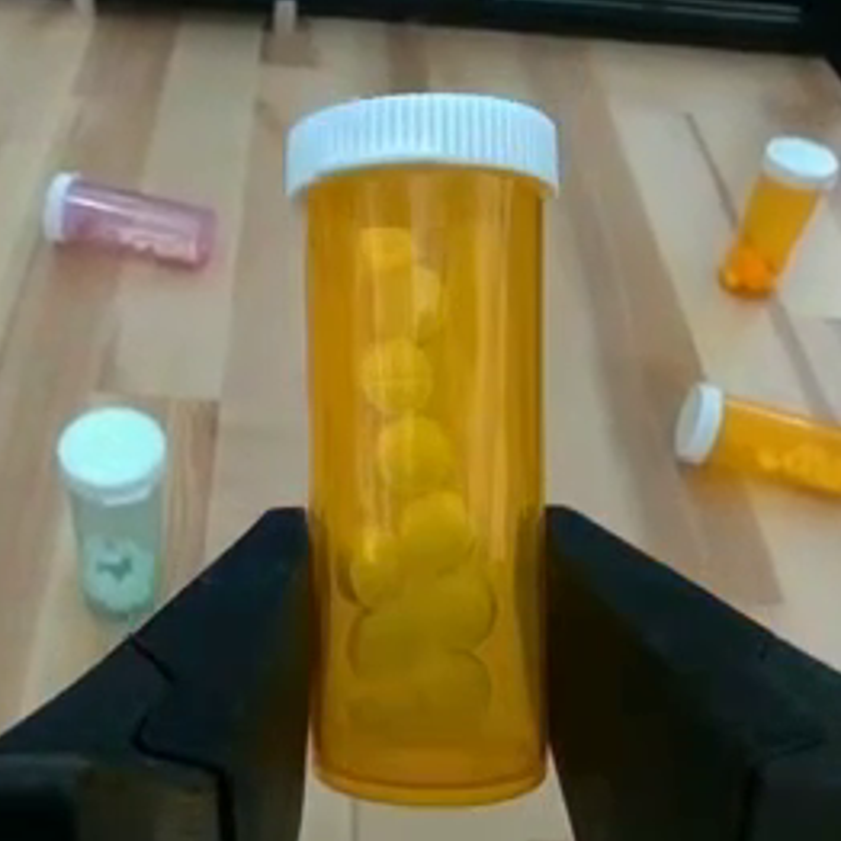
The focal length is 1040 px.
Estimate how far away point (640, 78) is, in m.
0.551
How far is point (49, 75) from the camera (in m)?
0.503
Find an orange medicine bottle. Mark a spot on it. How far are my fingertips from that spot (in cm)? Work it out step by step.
Where the fingertips would meet: pixel (415, 561), depth ≈ 11.0 cm
Orange medicine bottle: pixel (425, 402), depth ≈ 9.4 cm
Ahead = object depth - fingertip depth = 9.4 - 11.0 = -1.6 cm
Right of the fingertips ≈ -0.1 cm
Down from the fingertips ≈ -1.7 cm
Straight-line distance = √(ahead² + right² + down²) = √((-1.6)² + (-0.1)² + (-1.7)²) = 2.3 cm
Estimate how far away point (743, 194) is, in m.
0.479
